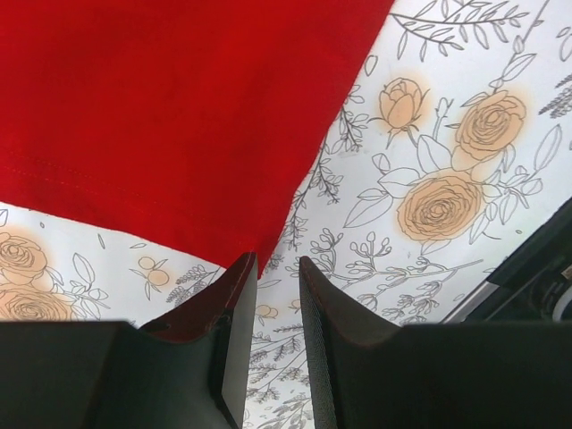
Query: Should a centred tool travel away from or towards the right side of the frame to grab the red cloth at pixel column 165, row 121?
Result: away from
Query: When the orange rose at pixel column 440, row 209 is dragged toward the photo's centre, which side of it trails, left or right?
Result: right
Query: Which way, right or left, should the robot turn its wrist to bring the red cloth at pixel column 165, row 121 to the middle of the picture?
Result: left
